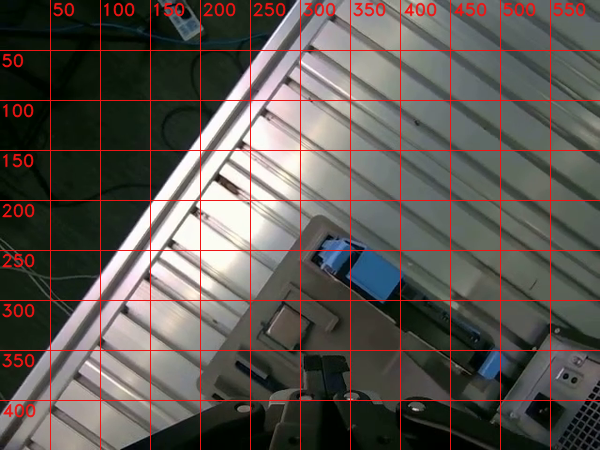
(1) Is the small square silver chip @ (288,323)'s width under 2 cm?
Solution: Nope.
